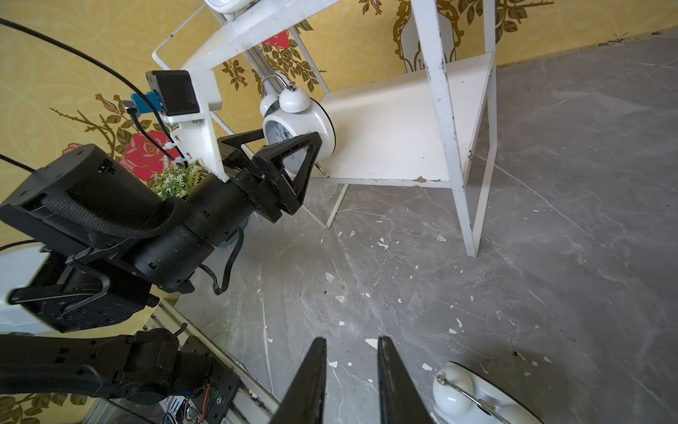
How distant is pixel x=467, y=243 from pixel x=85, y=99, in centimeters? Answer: 80.4 centimeters
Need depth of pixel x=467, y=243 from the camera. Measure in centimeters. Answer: 31.5 centimeters
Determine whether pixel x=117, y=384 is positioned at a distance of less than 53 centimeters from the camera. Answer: yes
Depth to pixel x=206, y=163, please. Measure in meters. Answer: 0.212 meters
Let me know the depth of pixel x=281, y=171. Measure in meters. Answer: 0.231 meters
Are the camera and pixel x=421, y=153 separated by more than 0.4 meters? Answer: no
